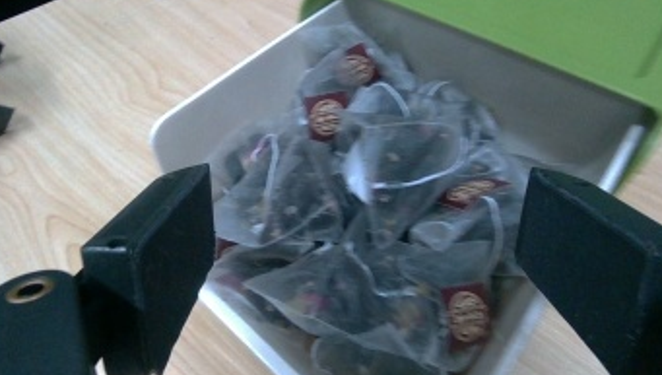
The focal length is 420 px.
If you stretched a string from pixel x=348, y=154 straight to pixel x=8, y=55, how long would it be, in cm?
36.8 cm

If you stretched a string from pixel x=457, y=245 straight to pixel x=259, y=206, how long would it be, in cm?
7.1 cm

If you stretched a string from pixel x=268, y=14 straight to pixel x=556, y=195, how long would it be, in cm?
37.0 cm

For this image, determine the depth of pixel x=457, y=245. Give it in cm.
13.7 cm

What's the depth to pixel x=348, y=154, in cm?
15.9 cm

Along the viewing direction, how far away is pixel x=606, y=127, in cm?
16.6 cm

